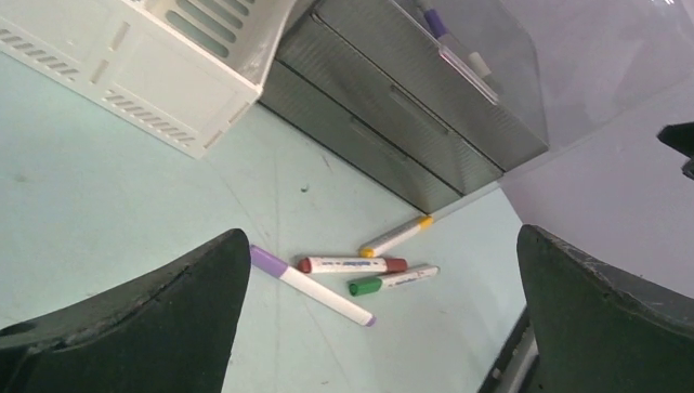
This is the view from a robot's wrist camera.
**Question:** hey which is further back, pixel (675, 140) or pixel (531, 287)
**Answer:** pixel (675, 140)

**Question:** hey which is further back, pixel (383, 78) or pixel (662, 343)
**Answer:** pixel (383, 78)

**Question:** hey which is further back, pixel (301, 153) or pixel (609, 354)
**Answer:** pixel (301, 153)

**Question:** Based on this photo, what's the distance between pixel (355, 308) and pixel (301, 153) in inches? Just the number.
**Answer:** 5.9

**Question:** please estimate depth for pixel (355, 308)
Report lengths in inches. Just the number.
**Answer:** 14.9

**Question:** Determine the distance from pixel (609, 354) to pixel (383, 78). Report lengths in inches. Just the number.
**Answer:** 12.6

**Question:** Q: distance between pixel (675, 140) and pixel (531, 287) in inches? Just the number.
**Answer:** 13.0

